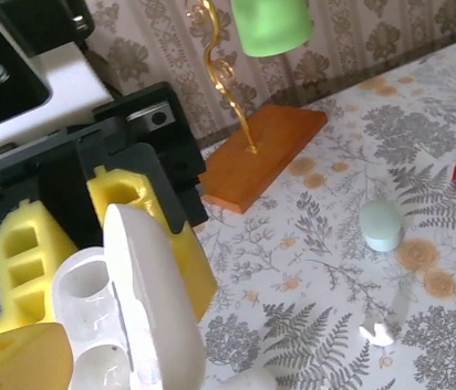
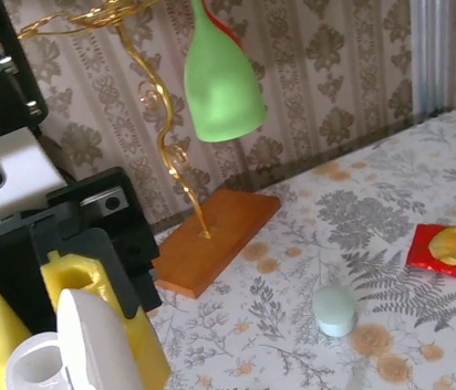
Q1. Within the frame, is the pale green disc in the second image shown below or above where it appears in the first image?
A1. below

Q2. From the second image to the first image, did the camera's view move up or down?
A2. down

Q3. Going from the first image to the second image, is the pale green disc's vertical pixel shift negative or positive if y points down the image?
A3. positive

